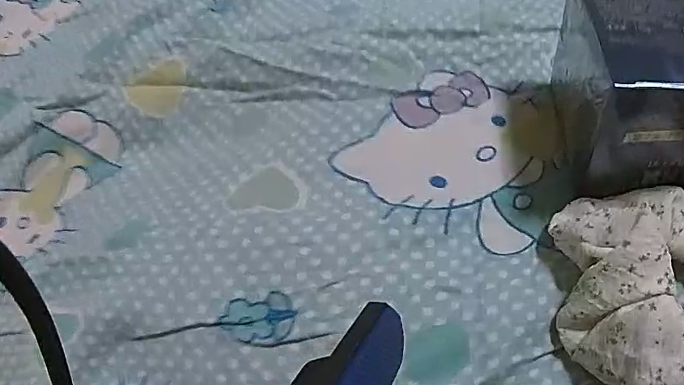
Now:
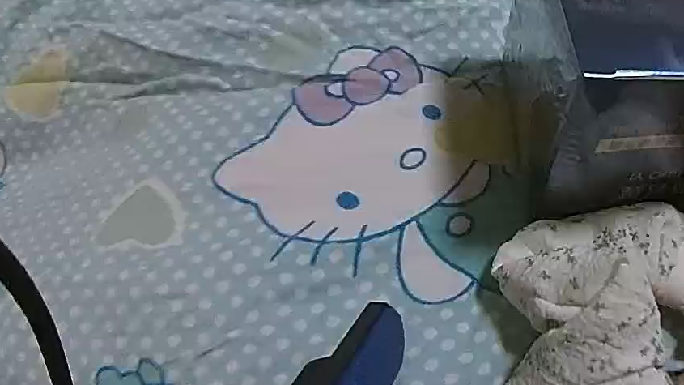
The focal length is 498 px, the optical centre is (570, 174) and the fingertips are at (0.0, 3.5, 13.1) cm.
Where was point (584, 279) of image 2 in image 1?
[616, 226]
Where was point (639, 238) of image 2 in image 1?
[656, 208]
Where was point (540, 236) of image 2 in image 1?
[583, 206]
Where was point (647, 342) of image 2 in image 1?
[662, 274]
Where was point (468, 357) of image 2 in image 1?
[530, 292]
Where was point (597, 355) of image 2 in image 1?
[625, 280]
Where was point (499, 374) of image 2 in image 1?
[553, 305]
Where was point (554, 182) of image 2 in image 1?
[593, 167]
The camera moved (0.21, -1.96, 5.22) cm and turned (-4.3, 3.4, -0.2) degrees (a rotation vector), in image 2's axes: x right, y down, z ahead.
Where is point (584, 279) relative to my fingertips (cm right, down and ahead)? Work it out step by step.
Same point in image 1: (616, 226)
Lens distortion: small
Without the rotation = (616, 226) rotated by (4.3, -3.4, 0.2) degrees = (586, 188)
Disparity in y = 188 − 279 = -91 px
Pixels from centre = 188 − 174 = 14 px
Depth = (focal length × move down − pixels from centre × move ahead) / disparity = (498 × (-1.96) − 14 × 5.22) / (-91) = (-976.08 − 73.08) / (-91) = -1049.16 / (-91) = 11.5 cm
Right of the camera = (x − centre x) × depth / focal length = (584 − 570) × 11.5 / 498 = 0.3 cm
Down from the camera = (y − centre y) × depth / focal length = (279 − 174) × 11.5 / 498 = 2.4 cm
Offset = (right, down, depth) − fingertips = (0.3, 2.4, 11.5) − (0.0, 3.5, 13.1) = (0.3, -1.1, -1.6) cm
Would closing now pinch that exact spot? maybe
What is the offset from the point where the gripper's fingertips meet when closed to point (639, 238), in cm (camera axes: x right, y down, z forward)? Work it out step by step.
Same point in image 1: (656, 208)
Lens distortion: small
Without the rotation = (656, 208) rotated by (4.3, -3.4, 0.2) degrees = (626, 171)
Disparity in y = 171 − 238 = -67 px
Pixels from centre = 171 − 174 = -3 px
Depth = (focal length × move down − pixels from centre × move ahead) / disparity = (498 × (-1.96) − (-3) × 5.22) / (-67) = (-976.08 − (-15.66)) / (-67) = -960.42 / (-67) = 14.3 cm
Right of the camera = (x − centre x) × depth / focal length = (639 − 570) × 14.3 / 498 = 2.0 cm
Down from the camera = (y − centre y) × depth / focal length = (238 − 174) × 14.3 / 498 = 1.8 cm
Offset = (right, down, depth) − fingertips = (2.0, 1.8, 14.3) − (0.0, 3.5, 13.1) = (2.0, -1.7, 1.2) cm
Would closing now pinch that exact spot? no
